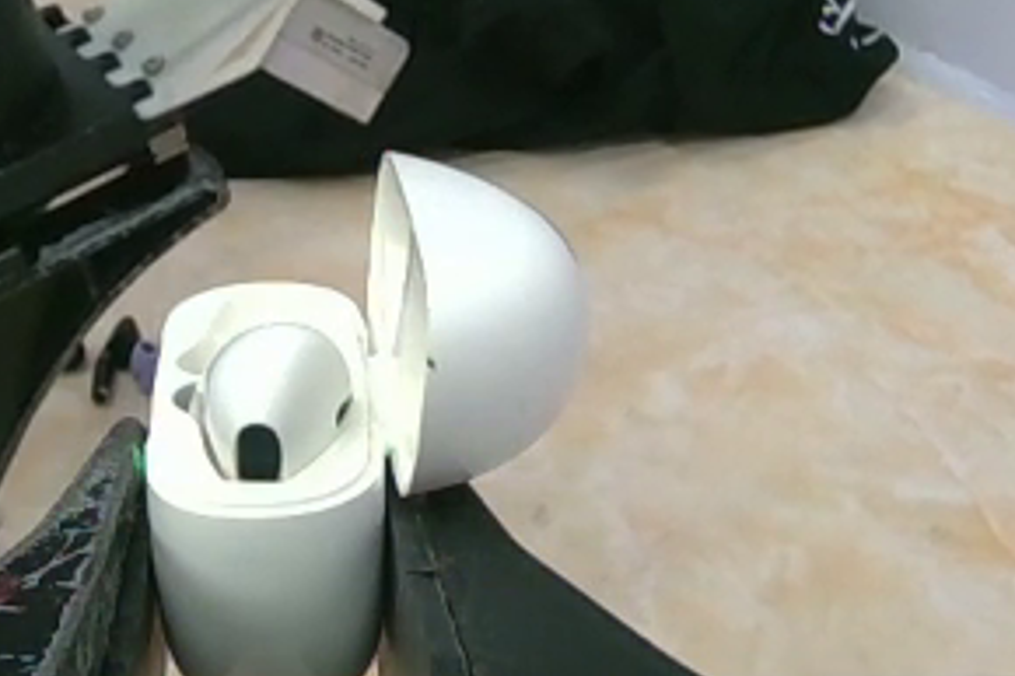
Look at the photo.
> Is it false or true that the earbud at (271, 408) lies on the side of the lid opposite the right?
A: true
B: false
A: true
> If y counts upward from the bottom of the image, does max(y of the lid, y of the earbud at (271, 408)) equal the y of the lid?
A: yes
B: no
A: yes
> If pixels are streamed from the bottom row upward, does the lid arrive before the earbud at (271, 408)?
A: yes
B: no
B: no
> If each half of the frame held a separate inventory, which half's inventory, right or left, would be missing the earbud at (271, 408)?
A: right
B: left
A: right
